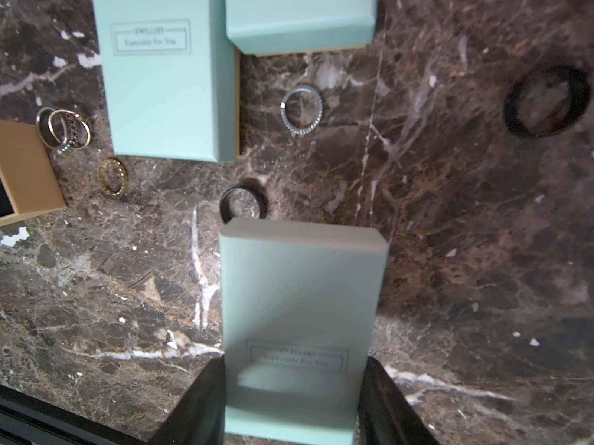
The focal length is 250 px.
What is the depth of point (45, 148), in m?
0.154
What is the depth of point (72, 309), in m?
0.180
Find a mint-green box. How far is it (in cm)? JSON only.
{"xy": [169, 54], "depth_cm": 9.3}
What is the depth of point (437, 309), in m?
0.122
